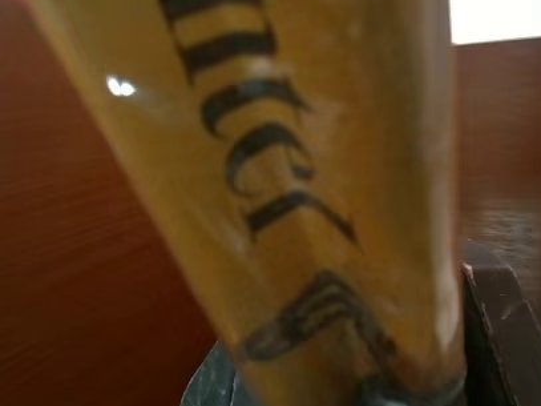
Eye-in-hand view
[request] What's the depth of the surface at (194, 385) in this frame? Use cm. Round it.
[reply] 7 cm.
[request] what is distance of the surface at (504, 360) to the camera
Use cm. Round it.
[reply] 6 cm.
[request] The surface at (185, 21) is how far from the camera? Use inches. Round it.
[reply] 2 in.
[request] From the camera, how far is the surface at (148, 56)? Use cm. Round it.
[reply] 6 cm.
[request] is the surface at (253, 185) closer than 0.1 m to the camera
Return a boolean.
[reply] True
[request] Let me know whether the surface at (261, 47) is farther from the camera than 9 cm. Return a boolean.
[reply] False
